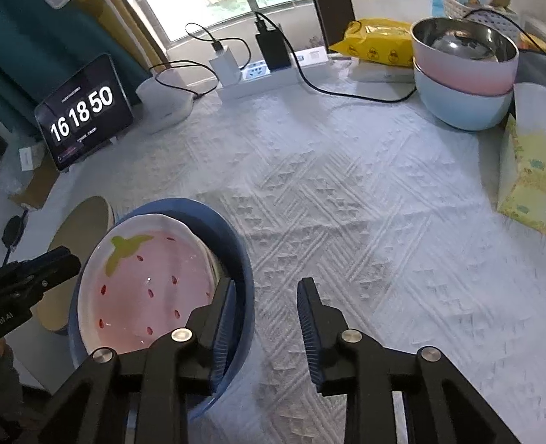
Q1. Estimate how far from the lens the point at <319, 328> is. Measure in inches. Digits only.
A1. 3.4

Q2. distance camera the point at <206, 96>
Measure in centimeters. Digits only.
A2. 43.5

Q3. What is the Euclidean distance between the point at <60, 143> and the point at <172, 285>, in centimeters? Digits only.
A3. 52.0

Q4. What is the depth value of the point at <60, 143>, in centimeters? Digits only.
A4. 43.9

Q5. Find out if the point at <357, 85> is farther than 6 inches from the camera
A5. yes

